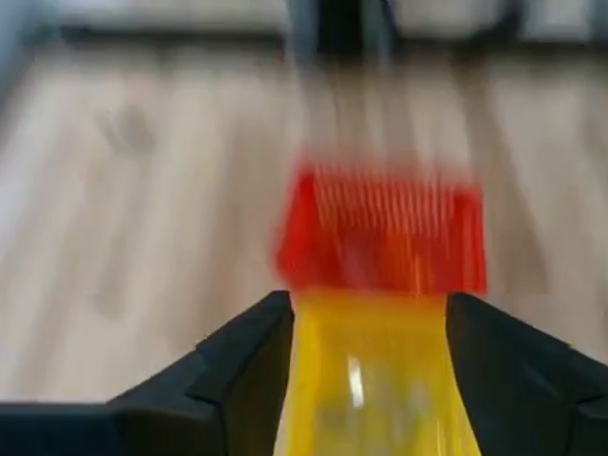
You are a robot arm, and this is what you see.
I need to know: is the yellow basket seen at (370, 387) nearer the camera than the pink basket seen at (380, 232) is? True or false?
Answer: true
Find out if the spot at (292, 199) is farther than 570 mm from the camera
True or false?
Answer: false
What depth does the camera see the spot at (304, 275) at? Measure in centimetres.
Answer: approx. 35.6 cm
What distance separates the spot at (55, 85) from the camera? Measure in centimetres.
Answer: approx. 53.1 cm
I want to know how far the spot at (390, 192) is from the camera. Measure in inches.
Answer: approx. 15.3 in
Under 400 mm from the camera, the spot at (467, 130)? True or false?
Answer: false
